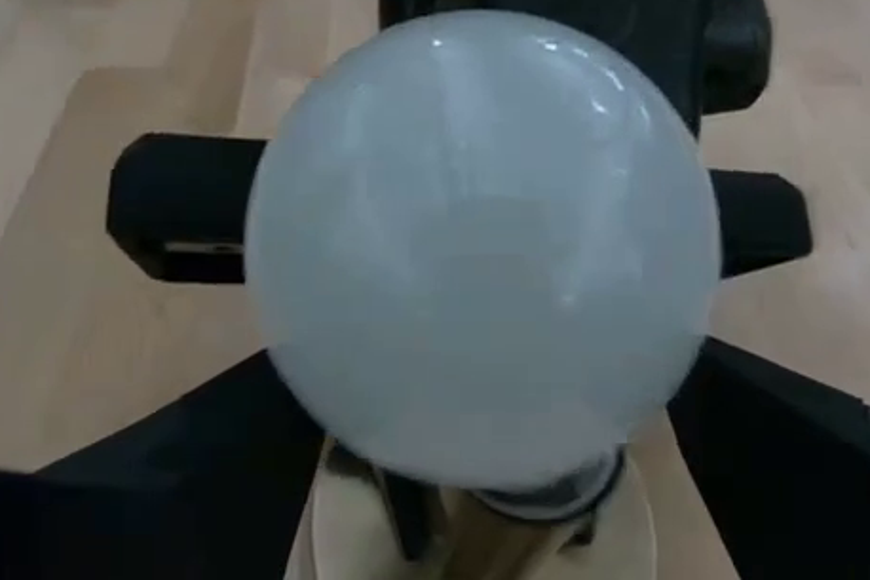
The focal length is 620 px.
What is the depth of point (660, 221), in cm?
7.2
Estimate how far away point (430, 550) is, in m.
0.158
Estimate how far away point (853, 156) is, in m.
0.306
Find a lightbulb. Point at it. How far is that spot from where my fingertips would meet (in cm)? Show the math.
Where the fingertips would meet: pixel (495, 346), depth ≈ 10.9 cm
Lightbulb: pixel (481, 244), depth ≈ 6.9 cm
Ahead = object depth − fingertip depth = 6.9 − 10.9 = -4.0 cm
Right of the fingertips ≈ -0.5 cm
Down from the fingertips ≈ -1.8 cm
Total distance = √(ahead² + right² + down²) = √((-4.0)² + (-0.5)² + (-1.8)²) = 4.4 cm
